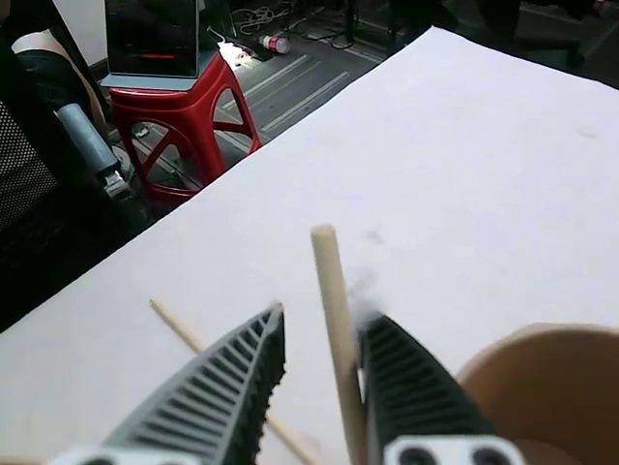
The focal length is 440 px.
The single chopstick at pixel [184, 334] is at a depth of 326 mm.
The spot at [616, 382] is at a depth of 112 mm.
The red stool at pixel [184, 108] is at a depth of 1125 mm.
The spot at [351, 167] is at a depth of 421 mm.
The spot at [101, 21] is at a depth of 1868 mm.
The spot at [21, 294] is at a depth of 577 mm.
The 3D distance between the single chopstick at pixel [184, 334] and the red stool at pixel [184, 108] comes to 922 mm.
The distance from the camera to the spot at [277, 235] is 378 mm.
